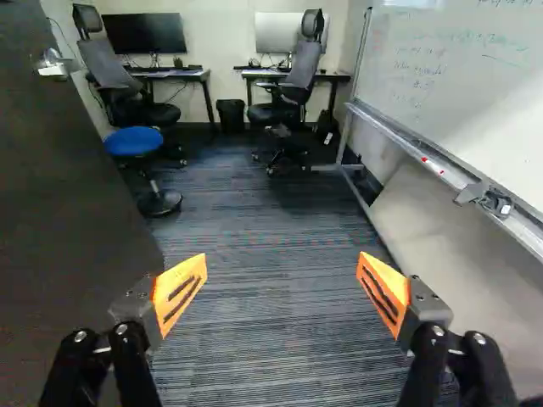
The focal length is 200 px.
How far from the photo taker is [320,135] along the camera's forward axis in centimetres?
274.5

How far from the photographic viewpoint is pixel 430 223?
106.9cm

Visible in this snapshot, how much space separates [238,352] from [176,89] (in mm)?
3093

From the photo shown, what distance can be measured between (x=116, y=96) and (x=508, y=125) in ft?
7.917

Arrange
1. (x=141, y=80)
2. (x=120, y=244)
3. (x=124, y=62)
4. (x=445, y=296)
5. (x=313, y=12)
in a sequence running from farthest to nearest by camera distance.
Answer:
(x=124, y=62) → (x=141, y=80) → (x=313, y=12) → (x=445, y=296) → (x=120, y=244)

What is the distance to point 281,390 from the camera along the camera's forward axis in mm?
790

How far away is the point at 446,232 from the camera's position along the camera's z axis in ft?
3.211

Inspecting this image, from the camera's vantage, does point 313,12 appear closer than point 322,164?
Yes

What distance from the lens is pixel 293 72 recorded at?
1.830 metres

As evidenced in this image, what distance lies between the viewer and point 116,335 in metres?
0.100

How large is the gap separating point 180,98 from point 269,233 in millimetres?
2497

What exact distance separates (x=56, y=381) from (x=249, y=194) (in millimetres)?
1713

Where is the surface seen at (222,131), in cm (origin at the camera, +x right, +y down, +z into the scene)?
(-80.1, -114.4, 289.3)

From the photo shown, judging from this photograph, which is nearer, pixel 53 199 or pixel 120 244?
pixel 53 199

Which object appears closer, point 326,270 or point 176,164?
point 326,270

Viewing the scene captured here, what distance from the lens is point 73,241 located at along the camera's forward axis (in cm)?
52.8

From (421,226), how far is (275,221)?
909mm

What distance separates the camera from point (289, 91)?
176.8 centimetres

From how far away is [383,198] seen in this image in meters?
1.462

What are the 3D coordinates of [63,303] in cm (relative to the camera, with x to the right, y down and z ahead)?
(-50.2, 21.3, 46.0)

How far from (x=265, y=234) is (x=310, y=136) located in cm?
200.7

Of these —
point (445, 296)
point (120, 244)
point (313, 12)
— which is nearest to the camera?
point (120, 244)

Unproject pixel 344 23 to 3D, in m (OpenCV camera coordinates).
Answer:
(0.776, -2.245, 2.372)
